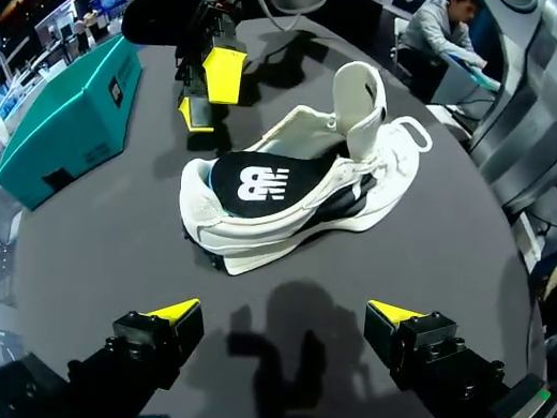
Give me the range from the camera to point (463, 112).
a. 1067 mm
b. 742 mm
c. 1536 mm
b. 742 mm
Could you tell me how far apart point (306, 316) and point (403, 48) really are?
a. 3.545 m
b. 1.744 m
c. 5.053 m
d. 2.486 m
b. 1.744 m
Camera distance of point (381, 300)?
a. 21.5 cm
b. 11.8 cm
a. 21.5 cm
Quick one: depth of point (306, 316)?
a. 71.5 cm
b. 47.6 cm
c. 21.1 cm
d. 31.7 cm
c. 21.1 cm
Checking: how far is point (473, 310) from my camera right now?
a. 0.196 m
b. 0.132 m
a. 0.196 m
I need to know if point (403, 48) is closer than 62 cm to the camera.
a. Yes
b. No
b. No
